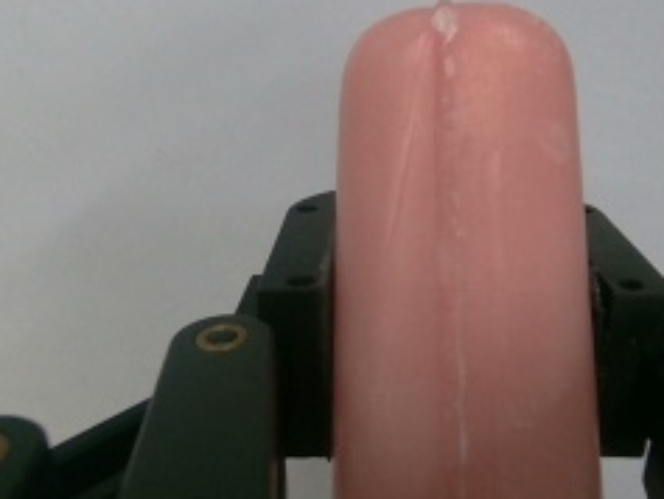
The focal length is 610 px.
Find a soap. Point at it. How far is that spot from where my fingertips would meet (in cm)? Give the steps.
Where the fingertips would meet: at (427, 231), depth ~ 10.8 cm
Soap: at (469, 489), depth ~ 6.7 cm
Forward = object depth - fingertip depth = 6.7 - 10.8 = -4.1 cm
Right of the fingertips ~ 0.3 cm
Down from the fingertips ~ 3.0 cm
Straight-line distance = sqrt(forward**2 + right**2 + down**2) = sqrt((-4.1)**2 + 0.3**2 + 3.0**2) = 5.1 cm
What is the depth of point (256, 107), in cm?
18.0
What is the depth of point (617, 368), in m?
0.082
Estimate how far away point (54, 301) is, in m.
0.156
